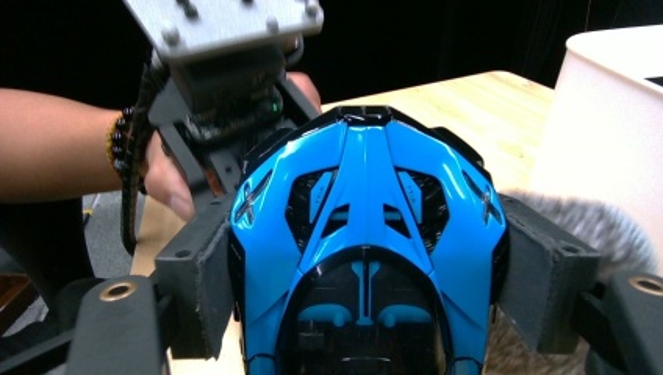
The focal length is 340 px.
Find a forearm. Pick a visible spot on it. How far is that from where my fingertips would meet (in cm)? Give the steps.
Where the fingertips would meet: at (357, 207), depth ≈ 11.2 cm
Forearm: at (53, 160), depth ≈ 25.7 cm
Ahead = object depth - fingertip depth = 25.7 - 11.2 = 14.5 cm
Right of the fingertips ≈ -22.0 cm
Down from the fingertips ≈ -2.7 cm
Total distance = √(ahead² + right² + down²) = √(14.5² + (-22.0)² + (-2.7)²) = 26.5 cm
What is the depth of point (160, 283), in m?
0.064
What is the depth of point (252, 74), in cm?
14.2
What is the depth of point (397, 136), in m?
0.074
